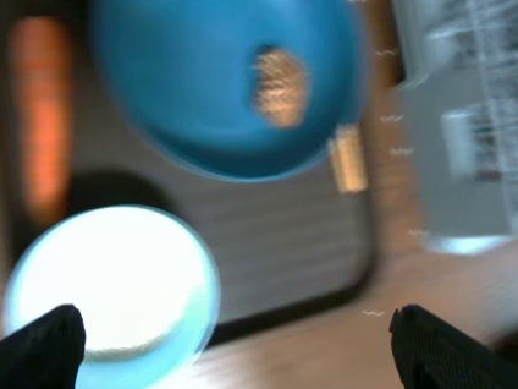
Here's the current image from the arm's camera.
Along the tool axis, the carrot sits beyond the tool tip by 19.4cm.
To be in line with the carrot, the fingertips should slide 12.9cm to the left.
In the gripper frame, the vertical correction needed to align with the carrot is 3.6cm up.
